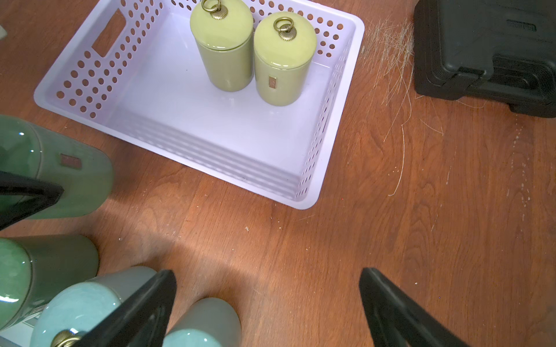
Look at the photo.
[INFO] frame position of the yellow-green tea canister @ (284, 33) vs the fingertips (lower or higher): higher
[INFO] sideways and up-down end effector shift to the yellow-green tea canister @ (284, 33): 15 millimeters to the right and 121 millimeters up
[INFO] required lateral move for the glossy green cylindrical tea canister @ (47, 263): left
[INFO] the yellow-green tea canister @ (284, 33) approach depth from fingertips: 211 millimeters
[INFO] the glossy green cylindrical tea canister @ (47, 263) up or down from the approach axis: down
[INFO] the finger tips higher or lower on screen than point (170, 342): higher
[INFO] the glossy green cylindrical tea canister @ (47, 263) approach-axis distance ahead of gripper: 70 millimeters
